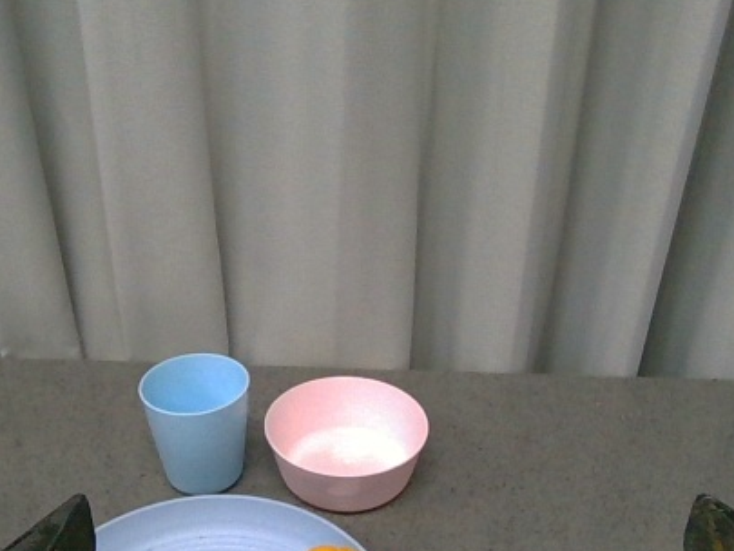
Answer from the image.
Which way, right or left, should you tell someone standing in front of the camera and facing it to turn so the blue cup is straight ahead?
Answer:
Right
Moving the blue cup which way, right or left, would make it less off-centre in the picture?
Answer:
Right
